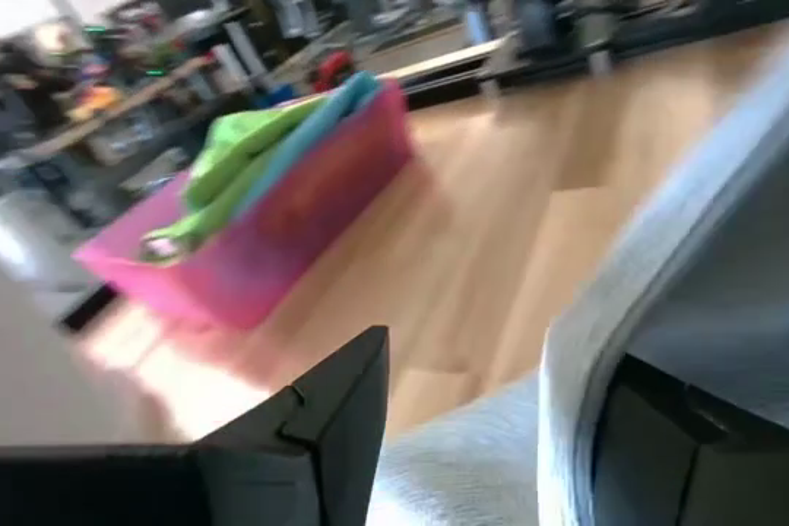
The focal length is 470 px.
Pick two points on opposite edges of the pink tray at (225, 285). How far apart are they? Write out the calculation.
Real span ≈ 25.8 cm
Opposite edges: (144, 301), (404, 119)
Apparent span = √((404 − 144)² + (301 − 119)²) = 317 px
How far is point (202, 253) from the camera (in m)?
0.294
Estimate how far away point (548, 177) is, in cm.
31.7
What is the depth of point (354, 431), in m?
0.073
